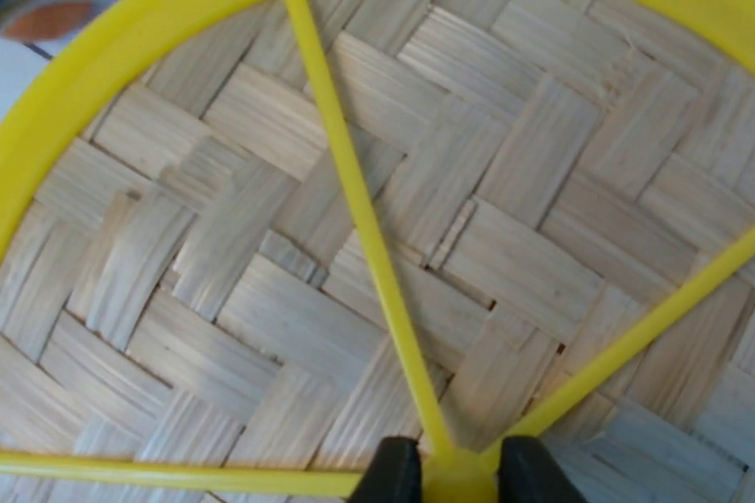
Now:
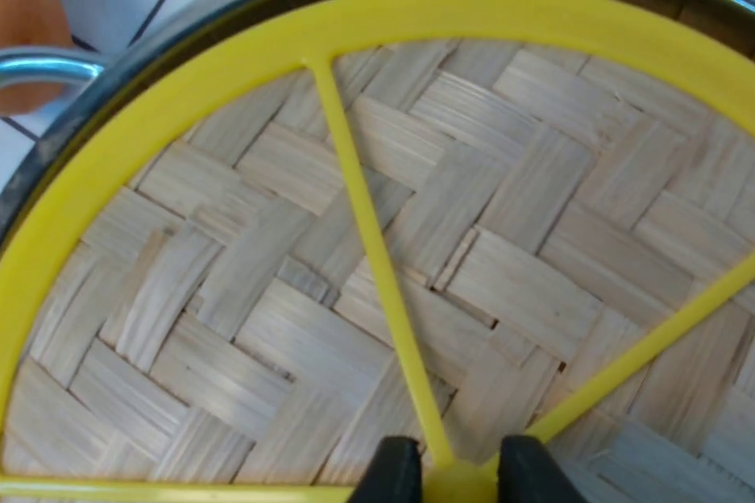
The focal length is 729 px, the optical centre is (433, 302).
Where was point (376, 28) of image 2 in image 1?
out of view
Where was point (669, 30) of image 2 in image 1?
out of view
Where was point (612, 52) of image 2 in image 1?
out of view
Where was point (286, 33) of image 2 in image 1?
out of view
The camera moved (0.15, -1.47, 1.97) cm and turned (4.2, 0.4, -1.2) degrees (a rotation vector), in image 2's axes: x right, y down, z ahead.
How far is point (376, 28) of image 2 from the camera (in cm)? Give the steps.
Match in image 1: out of view, so can't triangulate
Depth by eye ≈ 15.5 cm
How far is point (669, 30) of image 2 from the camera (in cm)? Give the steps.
Match in image 1: out of view, so can't triangulate
Depth by eye ≈ 14.2 cm
